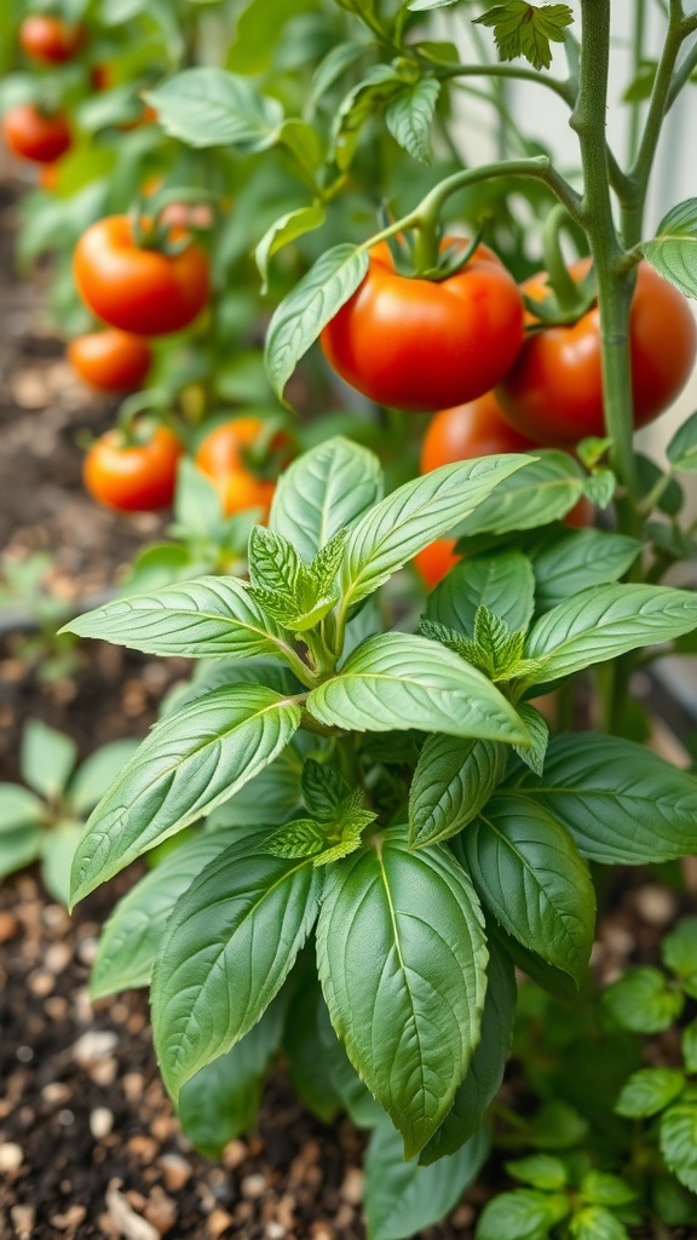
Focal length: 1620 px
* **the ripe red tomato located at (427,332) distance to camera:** 24.5 inches
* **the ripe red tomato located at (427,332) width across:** 3.1 inches
